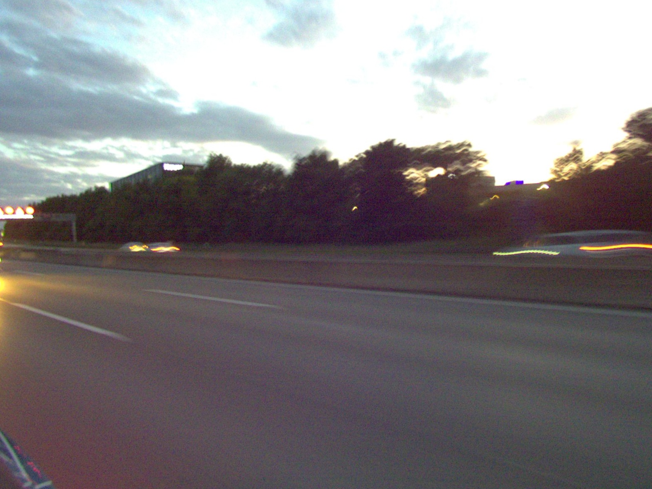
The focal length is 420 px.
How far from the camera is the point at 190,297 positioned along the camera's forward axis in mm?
12067

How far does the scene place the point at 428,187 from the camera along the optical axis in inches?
1679

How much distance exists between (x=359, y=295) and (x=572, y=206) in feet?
93.5

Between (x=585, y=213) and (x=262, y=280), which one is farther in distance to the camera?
(x=585, y=213)

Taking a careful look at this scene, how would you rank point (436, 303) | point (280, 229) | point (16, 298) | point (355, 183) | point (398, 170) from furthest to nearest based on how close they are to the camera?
point (280, 229) → point (355, 183) → point (398, 170) → point (16, 298) → point (436, 303)

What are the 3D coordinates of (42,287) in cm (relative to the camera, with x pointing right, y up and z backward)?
(-1081, -159, -1630)

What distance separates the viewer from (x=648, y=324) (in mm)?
6861

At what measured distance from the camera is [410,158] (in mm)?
41123

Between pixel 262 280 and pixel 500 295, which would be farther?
pixel 262 280

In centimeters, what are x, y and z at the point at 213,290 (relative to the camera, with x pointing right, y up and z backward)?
(-370, -146, -1391)

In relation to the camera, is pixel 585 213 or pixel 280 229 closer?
pixel 585 213

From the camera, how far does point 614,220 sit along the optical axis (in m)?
30.7

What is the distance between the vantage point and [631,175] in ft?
95.4

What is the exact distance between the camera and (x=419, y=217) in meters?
41.7

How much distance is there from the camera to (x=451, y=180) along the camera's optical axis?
3800 cm

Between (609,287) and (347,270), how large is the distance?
727 centimetres

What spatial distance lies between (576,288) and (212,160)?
66.2m

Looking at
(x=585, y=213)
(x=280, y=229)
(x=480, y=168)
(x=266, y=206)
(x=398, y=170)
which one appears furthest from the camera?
(x=266, y=206)

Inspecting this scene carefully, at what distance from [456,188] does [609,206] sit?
13.3 metres

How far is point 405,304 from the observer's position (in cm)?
970

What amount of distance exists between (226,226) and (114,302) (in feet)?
175

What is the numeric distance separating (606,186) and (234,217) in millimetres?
47885

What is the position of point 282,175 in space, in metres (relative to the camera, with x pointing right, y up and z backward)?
(-6.43, 9.91, -62.04)
